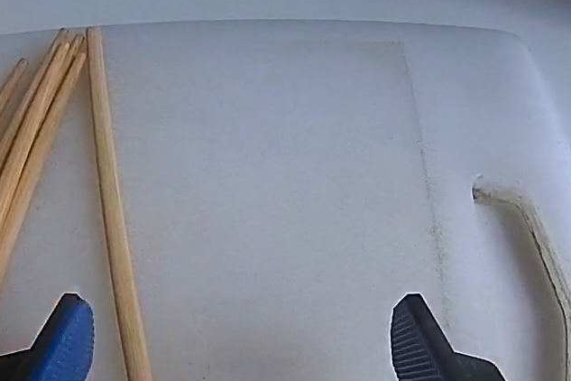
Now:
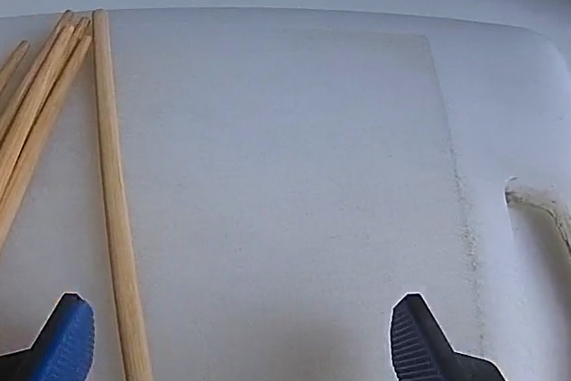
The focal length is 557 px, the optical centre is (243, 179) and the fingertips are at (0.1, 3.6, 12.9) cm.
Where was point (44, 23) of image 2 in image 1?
[41, 41]
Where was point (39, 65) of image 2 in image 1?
[38, 81]
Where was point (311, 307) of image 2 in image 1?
[309, 304]
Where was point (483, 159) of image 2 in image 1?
[453, 158]
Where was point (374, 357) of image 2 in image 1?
[370, 353]
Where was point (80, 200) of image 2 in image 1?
[81, 207]
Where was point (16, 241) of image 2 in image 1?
[25, 246]
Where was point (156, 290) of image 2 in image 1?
[156, 289]
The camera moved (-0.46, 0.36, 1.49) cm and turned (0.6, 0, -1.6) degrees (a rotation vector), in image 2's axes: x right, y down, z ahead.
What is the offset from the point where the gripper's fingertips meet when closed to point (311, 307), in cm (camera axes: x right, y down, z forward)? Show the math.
In image 1: (309, 304)
Lens distortion: small
Without the rotation = (309, 304) rotated by (-0.6, 0, 1.6) degrees = (306, 312)
Disparity in x = 306 − 311 = -5 px, too small to triangulate
Estimated depth ≈ 14.0 cm
Right of the camera = (x − centre x) × depth / focal length = (311 − 243) × 14.0 / 557 = 1.7 cm
Down from the camera = (y − centre y) × depth / focal length = (307 − 179) × 14.0 / 557 = 3.2 cm
From the fingertips = (right, down, depth) − fingertips = (1.7, 3.2, 14.0) − (0.1, 3.6, 12.9) = (1.6, -0.4, 1.1) cm
Is that point where the fingertips would close? maybe
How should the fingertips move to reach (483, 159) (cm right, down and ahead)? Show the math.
In image 1: (453, 158)
Lens distortion: too large to triangulate
Estimated depth ≈ 16.8 cm
Right of the camera ≈ 7.8 cm
Down from the camera ≈ -0.6 cm
From the fingertips = (right, down, depth) − fingertips = (7.8, -0.6, 16.8) − (0.1, 3.6, 12.9) = (7.7, -4.2, 3.9) cm
Is that point where the fingertips would close? no
